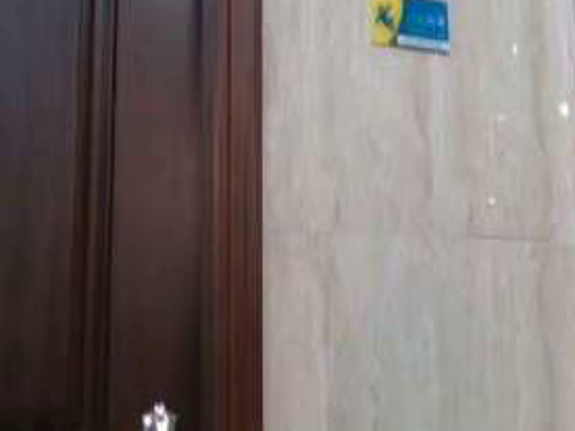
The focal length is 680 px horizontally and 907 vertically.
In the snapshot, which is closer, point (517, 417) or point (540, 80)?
point (517, 417)

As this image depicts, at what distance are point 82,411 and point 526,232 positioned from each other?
2.135 feet

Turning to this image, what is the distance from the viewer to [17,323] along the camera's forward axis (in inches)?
37.74

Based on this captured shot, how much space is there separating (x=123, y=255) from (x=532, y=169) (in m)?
0.602

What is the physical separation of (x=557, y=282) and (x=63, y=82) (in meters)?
0.742

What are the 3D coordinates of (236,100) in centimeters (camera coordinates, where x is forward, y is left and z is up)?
(93.6, 6.3, 11.3)

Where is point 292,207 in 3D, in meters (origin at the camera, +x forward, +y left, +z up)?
(0.938, -0.010, 0.008)

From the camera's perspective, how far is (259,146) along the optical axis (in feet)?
3.061

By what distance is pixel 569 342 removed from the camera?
0.966 metres

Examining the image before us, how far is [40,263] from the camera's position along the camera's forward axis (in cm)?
97.4

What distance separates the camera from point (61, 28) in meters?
1.030

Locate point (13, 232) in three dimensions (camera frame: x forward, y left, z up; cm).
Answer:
(97.6, 35.5, -1.9)

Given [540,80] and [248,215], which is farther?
[540,80]

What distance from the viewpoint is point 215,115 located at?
0.946 metres

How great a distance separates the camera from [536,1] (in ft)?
3.456

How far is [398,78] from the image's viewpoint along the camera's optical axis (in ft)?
3.259

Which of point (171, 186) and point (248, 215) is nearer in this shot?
point (248, 215)

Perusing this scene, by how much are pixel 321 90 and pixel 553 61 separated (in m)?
0.381

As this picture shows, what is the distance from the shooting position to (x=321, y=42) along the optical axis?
3.228ft

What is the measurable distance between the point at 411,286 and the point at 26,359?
0.515m

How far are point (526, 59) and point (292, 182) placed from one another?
1.326 ft
